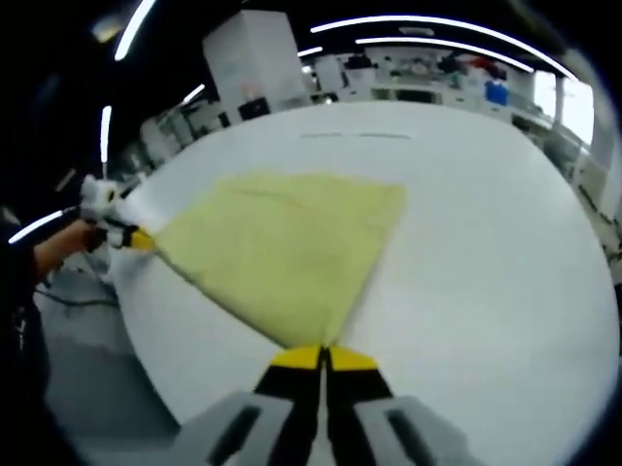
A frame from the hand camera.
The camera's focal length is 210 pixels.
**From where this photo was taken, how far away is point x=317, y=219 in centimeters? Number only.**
20.7

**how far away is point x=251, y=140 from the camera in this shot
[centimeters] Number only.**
63.5

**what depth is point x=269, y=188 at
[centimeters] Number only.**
28.4

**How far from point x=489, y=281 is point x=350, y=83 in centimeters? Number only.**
257.4

